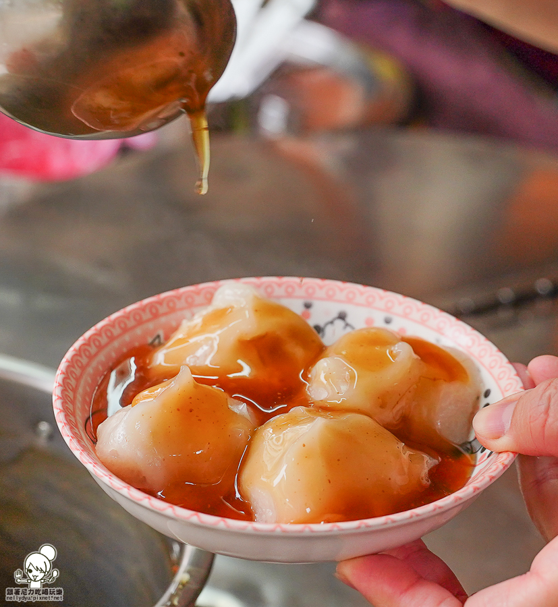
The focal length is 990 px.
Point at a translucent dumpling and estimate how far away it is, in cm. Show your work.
Pixel: (328, 469)
Opposite edges: (240, 469), (432, 466)
Span in the image = sqrt((432 - 240)^2 + (469 - 466)^2) = 192 px
True span: about 5.1 cm
Depth = focal length * true span / span in the image = 990 * 5.1 / 192 = 26.3 cm
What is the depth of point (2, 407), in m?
0.355
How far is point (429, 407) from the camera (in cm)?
29.3
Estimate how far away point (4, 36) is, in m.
0.255
